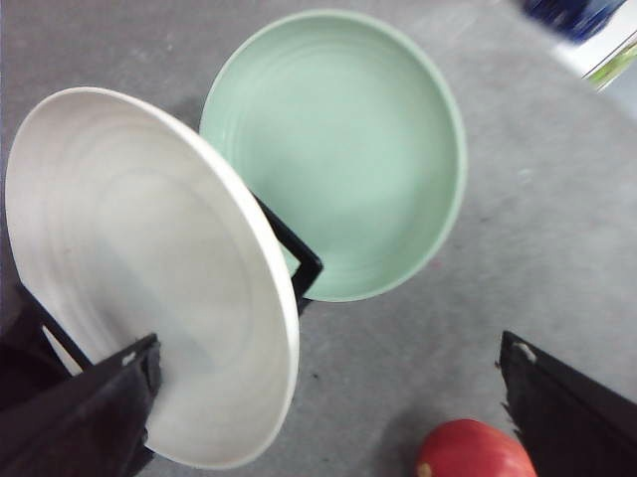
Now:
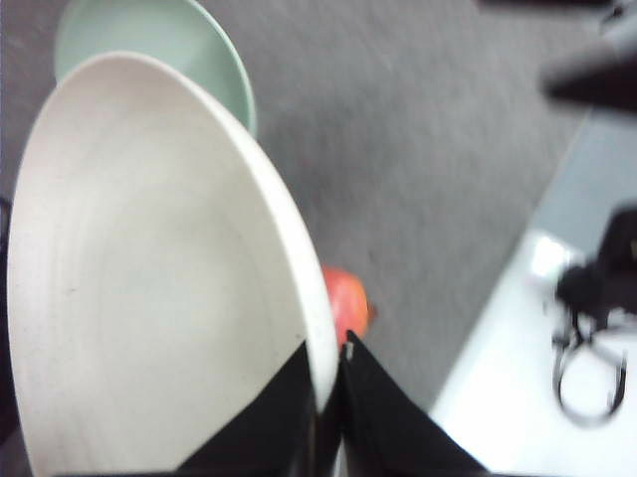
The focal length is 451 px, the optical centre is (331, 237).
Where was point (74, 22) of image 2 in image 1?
[256, 53]
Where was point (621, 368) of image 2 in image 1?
out of view
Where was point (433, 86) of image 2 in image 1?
[573, 216]
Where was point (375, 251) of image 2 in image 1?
hidden
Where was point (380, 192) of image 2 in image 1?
[518, 324]
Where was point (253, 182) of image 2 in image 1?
moved
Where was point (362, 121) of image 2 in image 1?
[500, 236]
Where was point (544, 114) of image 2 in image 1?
out of view
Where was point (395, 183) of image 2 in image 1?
[534, 317]
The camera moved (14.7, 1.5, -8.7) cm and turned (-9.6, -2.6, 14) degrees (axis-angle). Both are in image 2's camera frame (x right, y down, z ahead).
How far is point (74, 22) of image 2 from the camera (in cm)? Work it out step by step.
Match in image 1: (256, 53)
Lens distortion: small
Without the rotation = (256, 53) rotated by (9.6, 2.6, -14) degrees = (216, -16)
Shift in x = 216 - 74 = 142 px
Pixels from centre = 216 - 331 = -115 px
Depth = (focal length * move right - pixels from centre * move ahead) / shift = (451 * 14.7 - (-115) * (-8.7)) / 142 = (6629.7 - 1000.5) / 142 = 5629.2 / 142 = 39.6 cm
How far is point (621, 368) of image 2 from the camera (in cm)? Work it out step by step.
Match in image 1: out of view, so can't triangulate
Depth by eye ~ 46.6 cm
